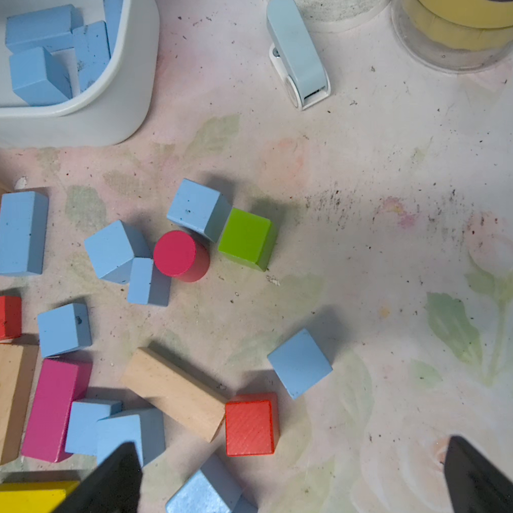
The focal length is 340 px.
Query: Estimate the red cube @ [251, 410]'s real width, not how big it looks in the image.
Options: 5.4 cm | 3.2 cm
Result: 3.2 cm
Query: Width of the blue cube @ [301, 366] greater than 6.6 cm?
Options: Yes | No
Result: No
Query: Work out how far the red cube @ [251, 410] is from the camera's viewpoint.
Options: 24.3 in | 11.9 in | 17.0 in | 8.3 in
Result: 8.3 in
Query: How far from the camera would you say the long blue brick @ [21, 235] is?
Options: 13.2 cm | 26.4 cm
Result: 26.4 cm
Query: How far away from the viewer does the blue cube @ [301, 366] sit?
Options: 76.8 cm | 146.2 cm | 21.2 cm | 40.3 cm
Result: 21.2 cm
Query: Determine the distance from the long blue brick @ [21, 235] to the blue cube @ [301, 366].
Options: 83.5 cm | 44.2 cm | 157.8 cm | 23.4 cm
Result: 23.4 cm
